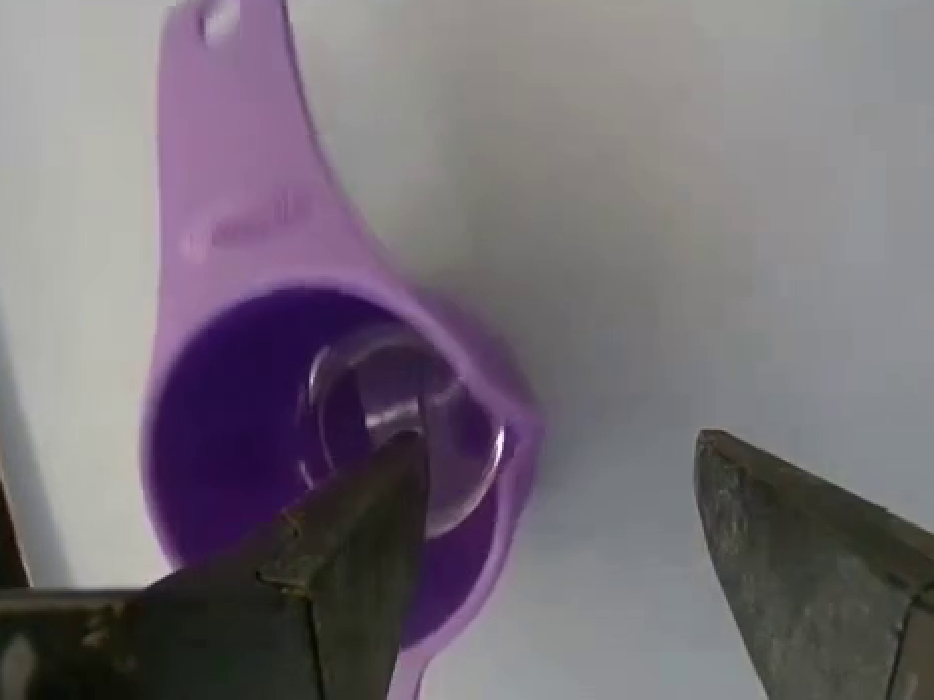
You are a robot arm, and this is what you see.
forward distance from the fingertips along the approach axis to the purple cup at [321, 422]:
1.4in.
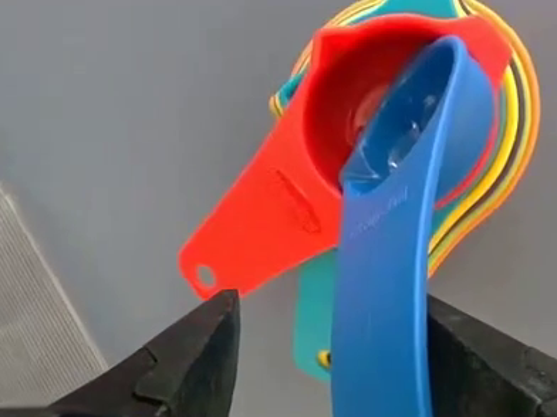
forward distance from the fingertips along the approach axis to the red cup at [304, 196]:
2.1in.
